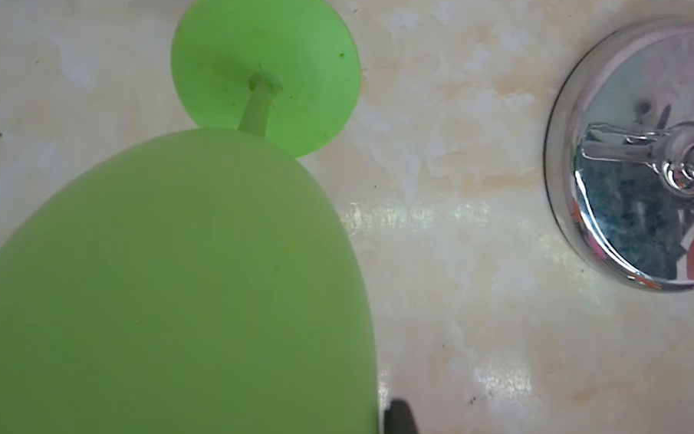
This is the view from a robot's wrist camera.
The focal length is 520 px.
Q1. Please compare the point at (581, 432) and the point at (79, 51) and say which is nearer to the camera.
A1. the point at (79, 51)

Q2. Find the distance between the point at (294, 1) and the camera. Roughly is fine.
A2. 182 mm

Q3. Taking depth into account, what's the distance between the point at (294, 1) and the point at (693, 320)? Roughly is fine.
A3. 301 mm

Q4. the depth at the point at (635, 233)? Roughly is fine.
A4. 279 mm

